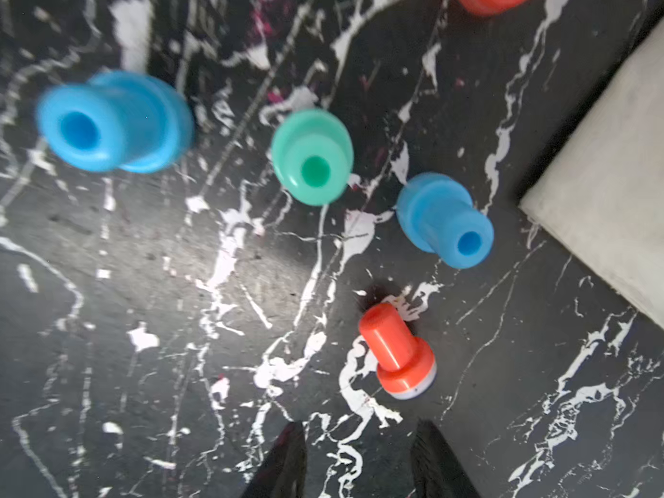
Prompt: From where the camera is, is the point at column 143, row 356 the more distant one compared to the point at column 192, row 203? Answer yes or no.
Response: Yes.

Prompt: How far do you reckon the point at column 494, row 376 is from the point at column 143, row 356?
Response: I get 0.171m.

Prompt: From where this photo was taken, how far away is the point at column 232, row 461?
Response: Estimated at 0.174m.

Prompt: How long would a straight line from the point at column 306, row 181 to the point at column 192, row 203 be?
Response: 0.059m or so.

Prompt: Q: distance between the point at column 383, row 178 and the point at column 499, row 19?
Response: Estimated: 0.064m.

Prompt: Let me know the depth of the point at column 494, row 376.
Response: The point at column 494, row 376 sits about 0.166m away.

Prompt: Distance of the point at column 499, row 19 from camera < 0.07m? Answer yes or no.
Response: No.

